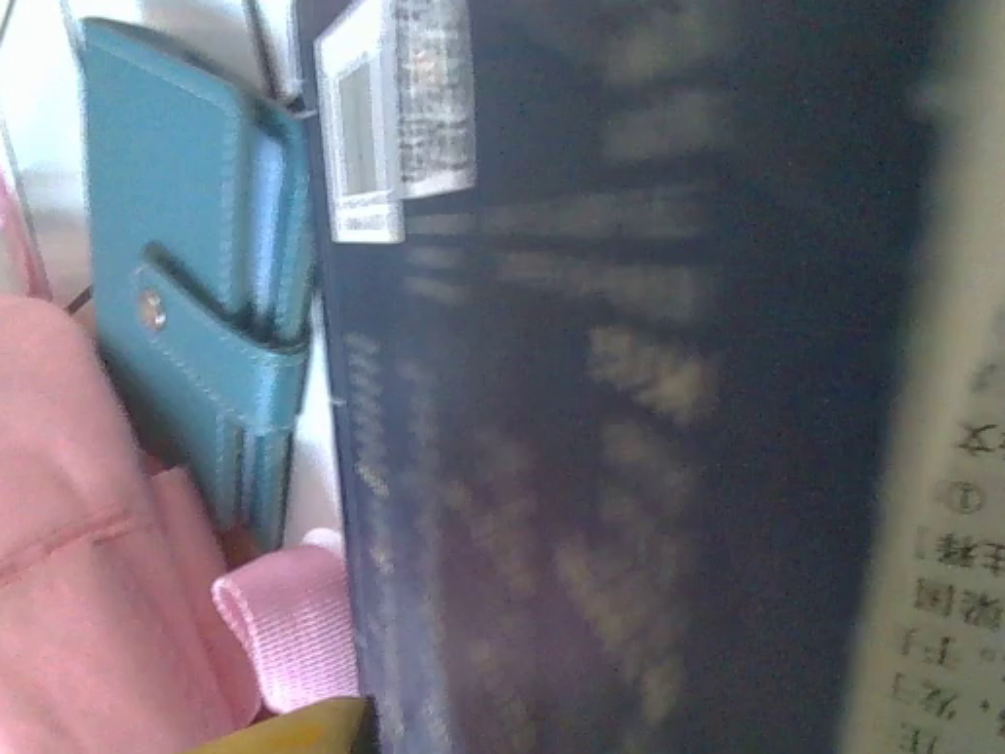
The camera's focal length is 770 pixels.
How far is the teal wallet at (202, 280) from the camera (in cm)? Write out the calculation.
Real size ≈ 10.2 cm
Edge pixels: (192, 56), (214, 521)
Apparent size = √((214 - 192)² + (521 - 56)²) = 466 px
Distance = focal length × real size / apparent size = 770 × 10.2 / 466 = 16.9 cm
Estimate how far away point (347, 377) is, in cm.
13.9
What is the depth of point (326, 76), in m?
0.13
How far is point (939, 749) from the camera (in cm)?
8.1
